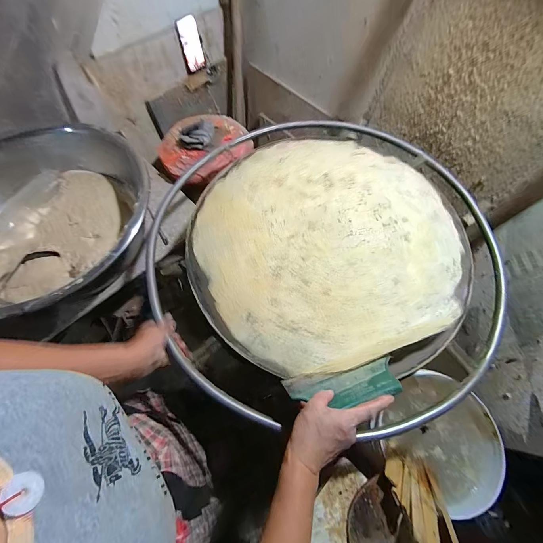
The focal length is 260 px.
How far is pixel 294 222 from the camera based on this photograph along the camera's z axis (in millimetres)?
616

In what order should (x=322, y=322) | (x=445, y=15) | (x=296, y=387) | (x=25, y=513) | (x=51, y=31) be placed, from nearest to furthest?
(x=25, y=513) → (x=296, y=387) → (x=322, y=322) → (x=445, y=15) → (x=51, y=31)

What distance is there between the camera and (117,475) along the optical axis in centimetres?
22.0

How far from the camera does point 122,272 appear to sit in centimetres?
76.0

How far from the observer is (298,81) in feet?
3.52

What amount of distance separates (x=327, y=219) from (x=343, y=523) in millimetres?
647

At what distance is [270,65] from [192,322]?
1213 mm

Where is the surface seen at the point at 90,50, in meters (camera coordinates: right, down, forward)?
(-0.560, -0.684, 0.801)

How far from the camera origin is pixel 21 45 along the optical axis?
26.61 inches

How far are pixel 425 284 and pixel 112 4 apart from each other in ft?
3.82

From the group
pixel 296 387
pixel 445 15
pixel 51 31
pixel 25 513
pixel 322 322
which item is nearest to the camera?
pixel 25 513

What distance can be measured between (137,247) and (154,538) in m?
0.69

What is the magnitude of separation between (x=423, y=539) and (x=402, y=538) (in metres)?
0.07

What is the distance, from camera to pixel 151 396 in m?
0.70

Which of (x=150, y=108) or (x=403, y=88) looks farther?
(x=150, y=108)

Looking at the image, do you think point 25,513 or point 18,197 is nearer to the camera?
point 25,513

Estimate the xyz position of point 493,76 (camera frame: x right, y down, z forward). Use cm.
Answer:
(53.1, -46.7, 62.1)

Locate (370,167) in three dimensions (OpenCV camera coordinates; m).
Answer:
(0.264, -0.276, 0.691)

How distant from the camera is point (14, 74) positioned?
70.3cm

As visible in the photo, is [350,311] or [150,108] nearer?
[350,311]

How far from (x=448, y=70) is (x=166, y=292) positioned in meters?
1.40

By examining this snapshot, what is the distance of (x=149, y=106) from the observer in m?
1.02

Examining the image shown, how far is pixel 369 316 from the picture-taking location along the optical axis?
1.729ft
